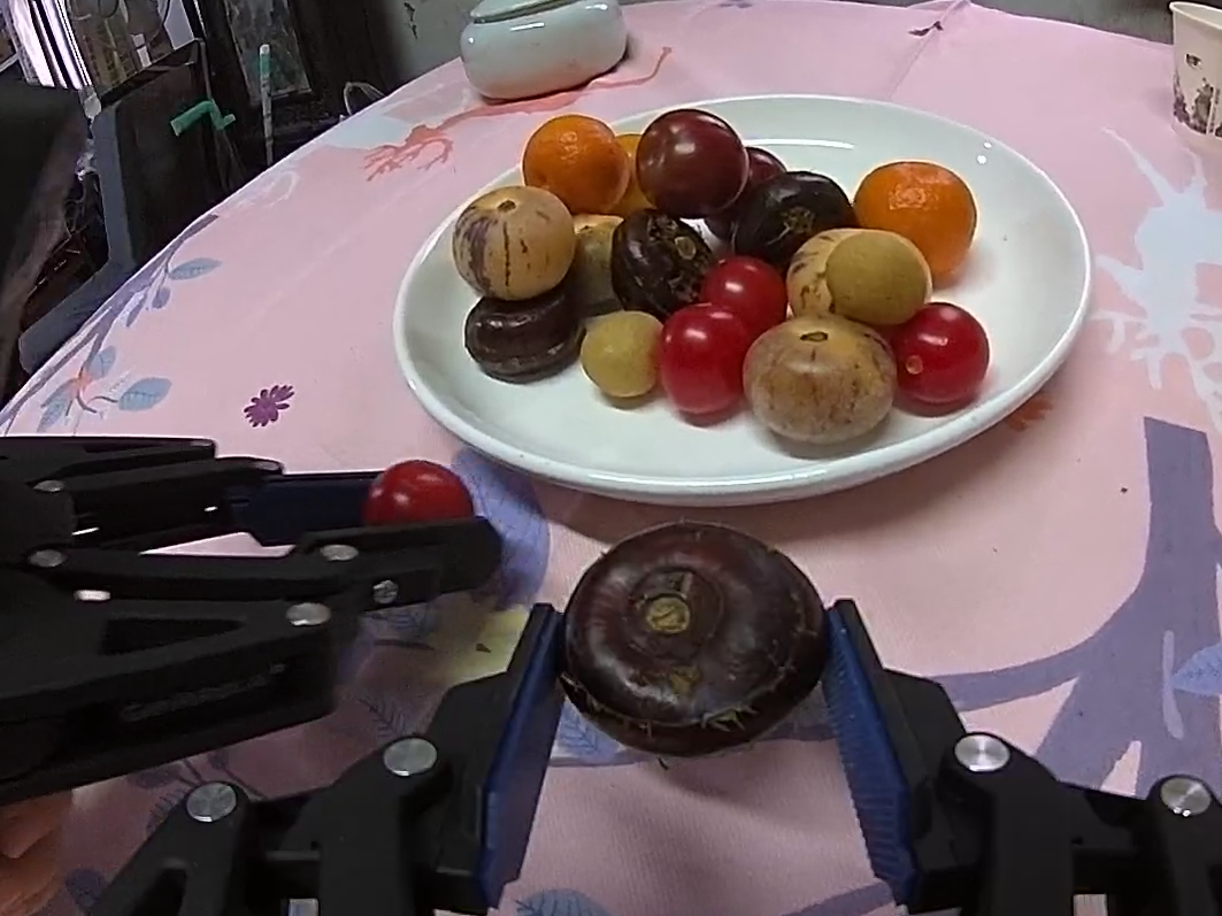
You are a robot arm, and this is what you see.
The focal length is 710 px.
Does the dark round fruit at (692,628) stretch wider than 1 in?
Yep.
Of the white plate and the white jar, which is a longer way from the camera?
The white jar.
